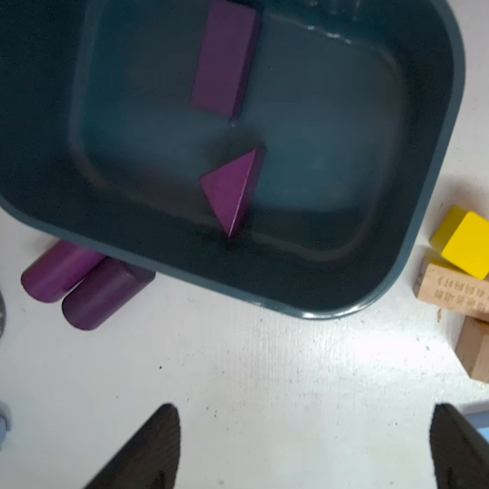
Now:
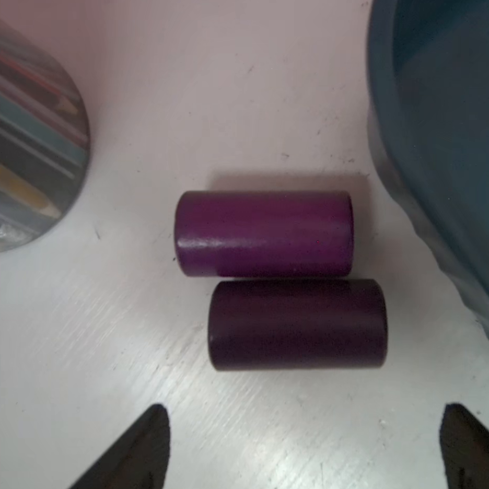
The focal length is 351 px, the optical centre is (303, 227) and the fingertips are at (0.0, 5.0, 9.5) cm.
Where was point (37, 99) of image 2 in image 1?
out of view
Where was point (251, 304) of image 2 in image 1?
[78, 298]
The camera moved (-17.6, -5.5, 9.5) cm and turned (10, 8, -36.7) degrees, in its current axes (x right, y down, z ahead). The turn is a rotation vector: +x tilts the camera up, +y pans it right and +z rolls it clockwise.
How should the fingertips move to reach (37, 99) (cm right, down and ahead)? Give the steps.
Match in image 1: out of view, so can't triangulate
Depth ≈ 12.2 cm
Right of the camera ≈ -9.3 cm
Down from the camera ≈ -4.2 cm
From the fingertips = (right, down, depth) - fingertips = (-9.3, -4.2, 12.2) - (0.0, 5.0, 9.5) = (-9.3, -9.2, 2.7) cm
Between the fingers? no
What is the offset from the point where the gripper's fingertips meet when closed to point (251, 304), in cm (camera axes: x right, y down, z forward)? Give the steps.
Match in image 1: (78, 298)
Lens distortion: small
With the camera's turn undone = (78, 298) rotated by (-10, -8, 36.7) degrees = (-17, 184)
Shift in x = -17 - 251 = -268 px
Pixels from centre = -17 - 303 = -320 px
Depth = (focal length × move right - pixels from centre × move ahead) / shift = (351 × (-17.6) - (-320) × 9.5) / (-268) = (-6177.6 - (-3040)) / (-268) = -3137.6 / (-268) = 11.7 cm
Right of the camera ≈ -1.8 cm
Down from the camera ≈ 2.4 cm
From the fingertips = (right, down, depth) - fingertips = (-1.8, 2.4, 11.7) - (0.0, 5.0, 9.5) = (-1.8, -2.6, 2.2) cm
Between the fingers? no
